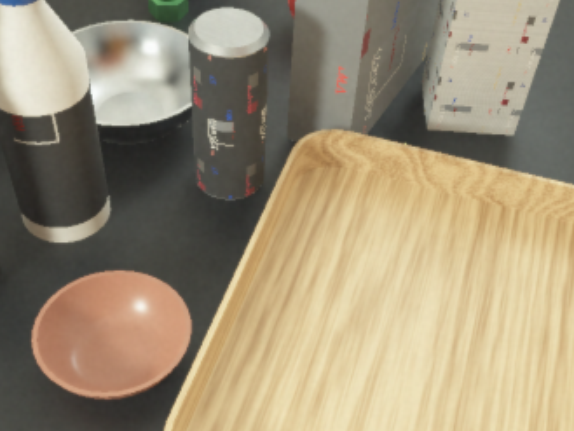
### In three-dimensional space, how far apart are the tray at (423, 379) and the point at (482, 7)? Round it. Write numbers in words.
Twenty-eight centimetres.

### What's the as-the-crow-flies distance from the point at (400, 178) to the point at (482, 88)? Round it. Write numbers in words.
Ten centimetres.

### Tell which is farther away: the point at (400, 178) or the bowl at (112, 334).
The point at (400, 178).

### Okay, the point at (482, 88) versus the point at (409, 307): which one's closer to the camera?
The point at (409, 307).

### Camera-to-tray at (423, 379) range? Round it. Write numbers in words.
Fifty-one centimetres.

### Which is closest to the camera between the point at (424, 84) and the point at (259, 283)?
The point at (259, 283).

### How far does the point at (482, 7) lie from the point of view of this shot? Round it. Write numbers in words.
Sixty-one centimetres.

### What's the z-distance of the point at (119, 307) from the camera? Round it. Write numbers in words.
Fifty-three centimetres.

